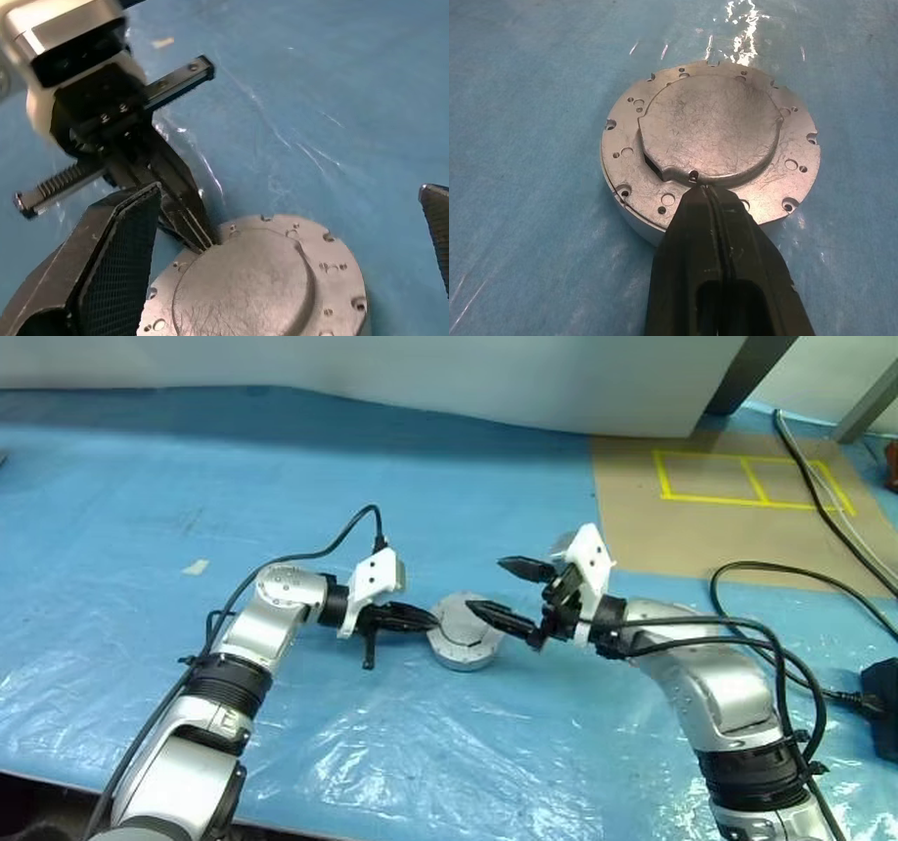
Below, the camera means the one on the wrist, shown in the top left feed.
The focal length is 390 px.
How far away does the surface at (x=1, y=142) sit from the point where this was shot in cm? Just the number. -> 40.1
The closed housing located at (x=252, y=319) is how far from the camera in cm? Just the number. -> 14.4
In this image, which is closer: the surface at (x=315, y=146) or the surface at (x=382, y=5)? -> surface at (x=315, y=146)
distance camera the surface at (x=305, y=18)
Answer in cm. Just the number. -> 40.4
